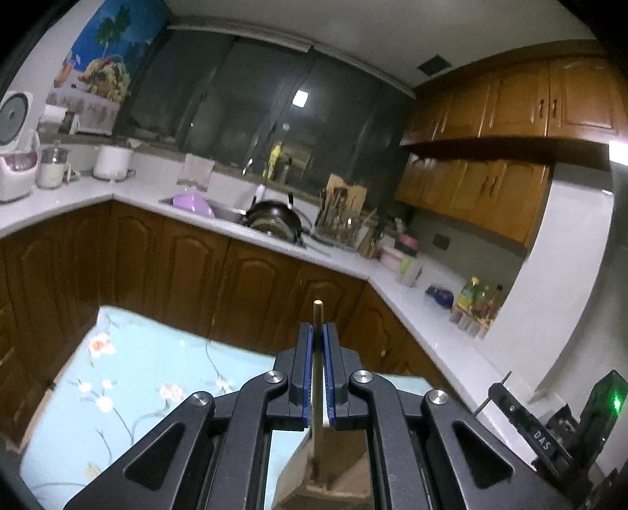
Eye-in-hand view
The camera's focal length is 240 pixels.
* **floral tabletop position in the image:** (157,373)
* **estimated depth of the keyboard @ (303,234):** Keyboard not visible.
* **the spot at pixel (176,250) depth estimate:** 93.1 centimeters.
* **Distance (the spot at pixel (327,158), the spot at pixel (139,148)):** 138.1 centimeters.
